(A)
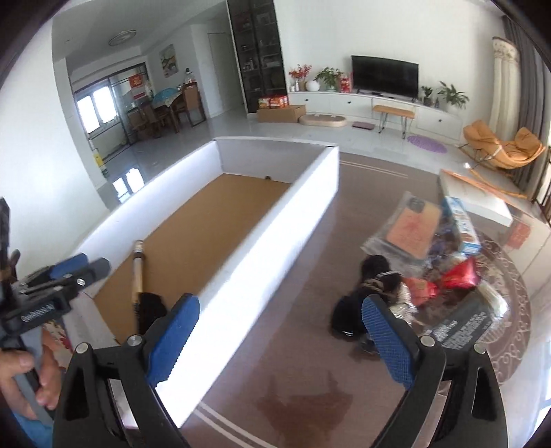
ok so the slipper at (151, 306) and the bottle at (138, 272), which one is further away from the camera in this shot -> The bottle is the farther one.
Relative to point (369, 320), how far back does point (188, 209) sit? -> My estimate is 32.0 cm.
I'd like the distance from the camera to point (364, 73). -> It's 196.4 cm away.
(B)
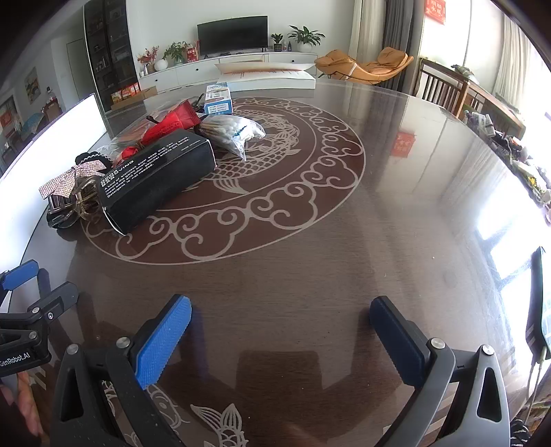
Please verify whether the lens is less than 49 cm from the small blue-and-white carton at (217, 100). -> Yes
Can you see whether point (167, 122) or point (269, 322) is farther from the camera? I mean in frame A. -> Point (167, 122) is the more distant one.
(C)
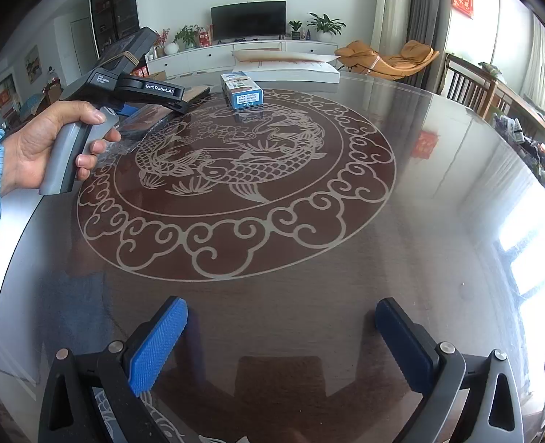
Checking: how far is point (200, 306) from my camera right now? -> The camera is 11.7 cm from point (200, 306).
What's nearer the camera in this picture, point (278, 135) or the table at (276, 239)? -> The nearer one is the table at (276, 239).
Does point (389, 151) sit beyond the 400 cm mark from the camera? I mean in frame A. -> No
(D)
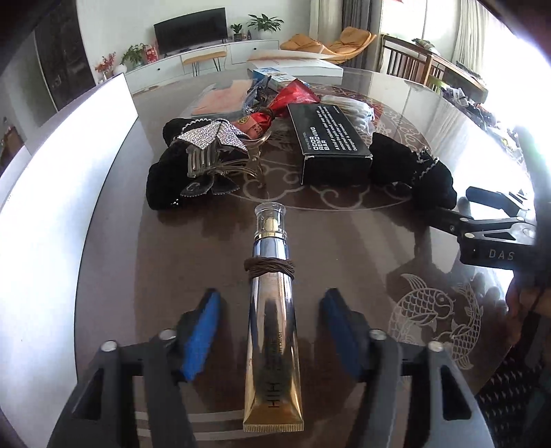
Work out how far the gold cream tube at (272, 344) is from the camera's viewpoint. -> 7.8 cm.
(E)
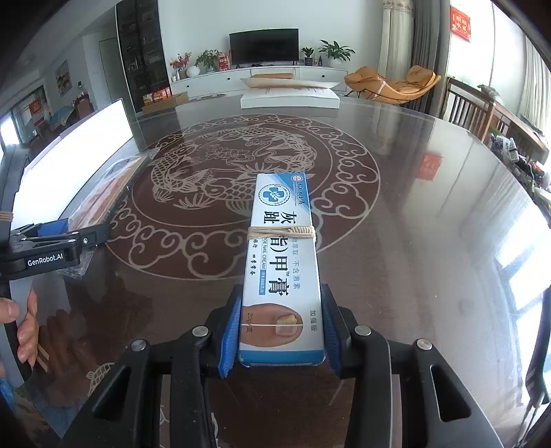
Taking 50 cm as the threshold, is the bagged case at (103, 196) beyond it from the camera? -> No
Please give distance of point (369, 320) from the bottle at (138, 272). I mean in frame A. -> It's about 34.6 cm.
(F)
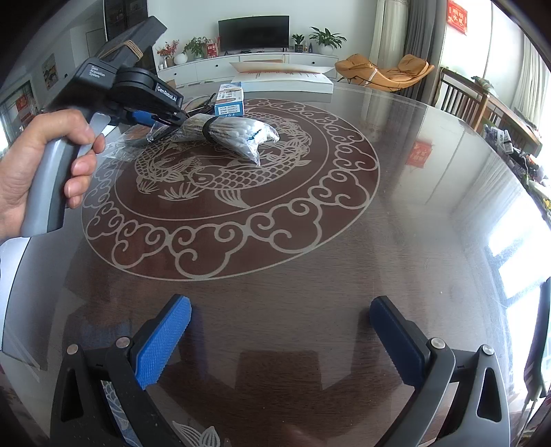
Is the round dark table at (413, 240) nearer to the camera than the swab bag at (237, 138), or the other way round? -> the round dark table
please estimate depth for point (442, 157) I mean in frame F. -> 23.3 cm, roughly.
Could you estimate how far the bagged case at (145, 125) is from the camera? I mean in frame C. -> Depth: 25.4 cm.
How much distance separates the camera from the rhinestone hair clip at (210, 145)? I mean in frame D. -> Estimated at 12.8 cm.
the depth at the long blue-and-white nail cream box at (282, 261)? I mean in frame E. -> Depth: 11.8 cm.
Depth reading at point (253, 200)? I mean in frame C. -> Depth: 16.7 cm.
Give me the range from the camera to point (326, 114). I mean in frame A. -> 250.2 cm from the camera.
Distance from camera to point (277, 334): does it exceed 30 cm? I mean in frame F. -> No
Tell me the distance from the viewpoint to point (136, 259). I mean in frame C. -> Depth: 13.7 cm.
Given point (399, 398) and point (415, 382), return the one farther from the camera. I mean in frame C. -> I'd go with point (399, 398).
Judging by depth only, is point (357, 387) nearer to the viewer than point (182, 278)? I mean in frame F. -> Yes
